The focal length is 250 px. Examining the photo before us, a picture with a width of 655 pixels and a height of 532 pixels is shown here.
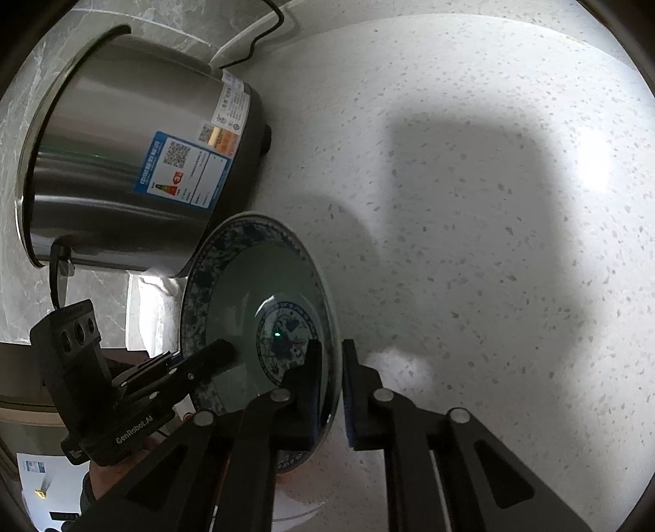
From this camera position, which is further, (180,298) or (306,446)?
(180,298)

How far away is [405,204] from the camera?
122mm

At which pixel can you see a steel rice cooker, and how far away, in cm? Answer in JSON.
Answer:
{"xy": [130, 158], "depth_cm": 10.8}

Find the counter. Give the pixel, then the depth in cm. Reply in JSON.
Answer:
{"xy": [491, 245], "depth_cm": 9.4}

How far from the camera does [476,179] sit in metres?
0.099

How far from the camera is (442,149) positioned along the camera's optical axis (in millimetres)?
109

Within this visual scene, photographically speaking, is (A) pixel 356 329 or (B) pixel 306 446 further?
(A) pixel 356 329

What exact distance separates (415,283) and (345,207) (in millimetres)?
62

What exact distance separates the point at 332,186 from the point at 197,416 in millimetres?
143

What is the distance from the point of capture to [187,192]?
147 millimetres

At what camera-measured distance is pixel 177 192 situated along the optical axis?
0.142 metres

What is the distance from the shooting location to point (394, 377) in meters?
0.118

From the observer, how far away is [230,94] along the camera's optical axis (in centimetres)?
14.7

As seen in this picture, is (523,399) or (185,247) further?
(185,247)

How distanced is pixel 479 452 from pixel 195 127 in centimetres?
22.1

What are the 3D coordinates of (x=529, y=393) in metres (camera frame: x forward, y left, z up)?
(0.076, -0.089, -0.049)

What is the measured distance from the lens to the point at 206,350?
0.496 ft

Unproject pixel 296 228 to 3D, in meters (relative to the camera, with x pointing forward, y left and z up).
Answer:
(0.167, 0.021, 0.036)

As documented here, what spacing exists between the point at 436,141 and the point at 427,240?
2.24 inches
